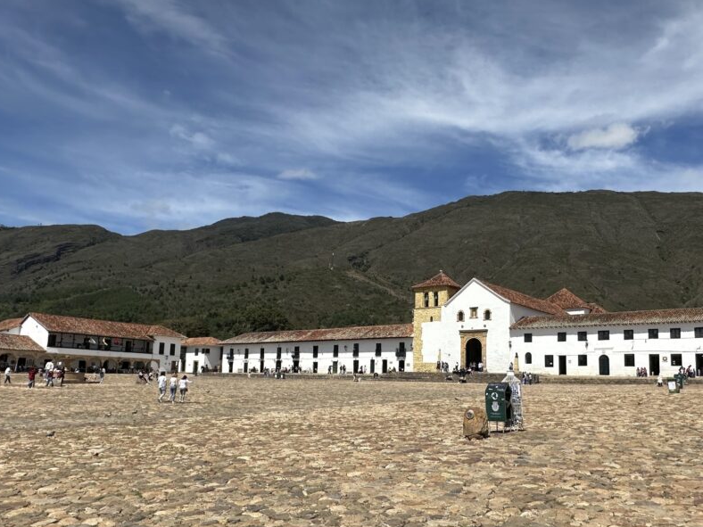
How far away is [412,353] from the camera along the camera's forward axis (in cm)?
5904

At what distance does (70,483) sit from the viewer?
693 centimetres

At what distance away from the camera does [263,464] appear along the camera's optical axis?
8.20 m

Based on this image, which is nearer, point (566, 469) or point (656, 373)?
point (566, 469)

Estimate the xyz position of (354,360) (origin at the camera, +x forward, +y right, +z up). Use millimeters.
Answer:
(62016, 396, -10742)

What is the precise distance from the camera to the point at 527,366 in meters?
50.5

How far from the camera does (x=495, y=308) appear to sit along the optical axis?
174 ft

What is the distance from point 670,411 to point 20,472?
15828mm

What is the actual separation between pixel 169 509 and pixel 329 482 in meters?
1.94

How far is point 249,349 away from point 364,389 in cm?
4031

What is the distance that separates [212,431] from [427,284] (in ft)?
157

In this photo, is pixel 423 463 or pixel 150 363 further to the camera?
pixel 150 363

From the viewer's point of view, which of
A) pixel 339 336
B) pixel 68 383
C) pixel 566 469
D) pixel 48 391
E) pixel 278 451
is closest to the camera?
pixel 566 469

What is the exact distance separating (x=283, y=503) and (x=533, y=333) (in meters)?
48.0

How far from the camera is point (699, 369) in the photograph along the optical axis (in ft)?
138

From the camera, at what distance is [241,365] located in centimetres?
7197

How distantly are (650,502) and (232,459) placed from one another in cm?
577

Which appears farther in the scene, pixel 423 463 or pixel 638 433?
pixel 638 433

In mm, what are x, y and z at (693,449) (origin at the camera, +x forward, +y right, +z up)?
(8701, 5515, -3011)

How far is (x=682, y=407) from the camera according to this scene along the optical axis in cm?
1667

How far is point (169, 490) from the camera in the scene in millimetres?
6552

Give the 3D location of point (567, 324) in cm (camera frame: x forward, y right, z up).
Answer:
(4804, 1875, -531)

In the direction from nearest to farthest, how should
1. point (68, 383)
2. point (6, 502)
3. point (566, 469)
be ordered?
point (6, 502) → point (566, 469) → point (68, 383)
